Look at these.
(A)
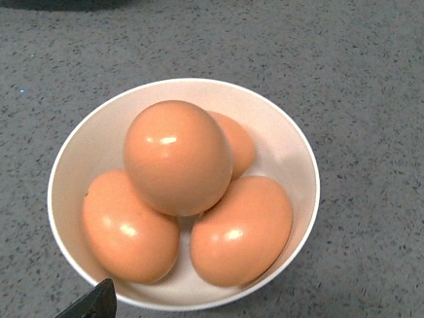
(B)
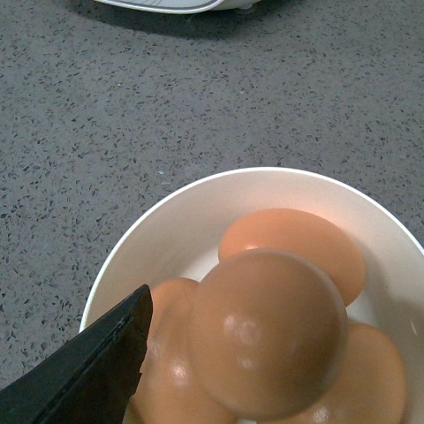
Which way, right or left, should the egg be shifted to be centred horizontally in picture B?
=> left
